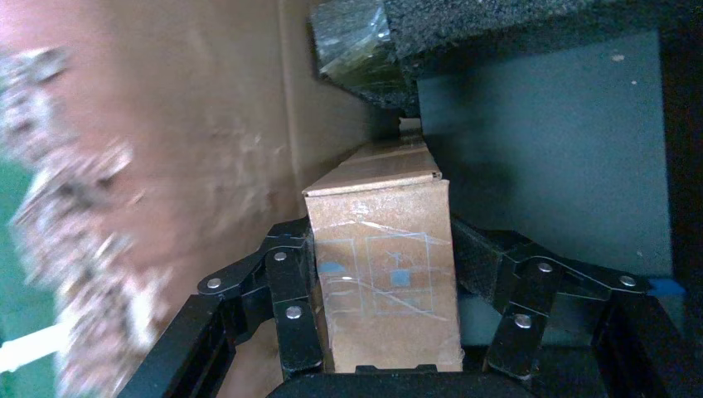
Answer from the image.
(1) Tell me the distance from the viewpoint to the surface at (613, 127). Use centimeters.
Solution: 24.9 cm or so.
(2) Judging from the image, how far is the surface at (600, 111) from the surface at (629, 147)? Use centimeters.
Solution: My estimate is 3.2 cm.
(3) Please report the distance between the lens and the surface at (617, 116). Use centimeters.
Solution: Its depth is about 24.7 cm.
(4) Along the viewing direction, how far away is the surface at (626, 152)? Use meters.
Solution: 0.250 m from the camera.
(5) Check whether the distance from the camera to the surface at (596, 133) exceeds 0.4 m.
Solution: No
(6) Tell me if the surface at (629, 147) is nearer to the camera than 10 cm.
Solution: No
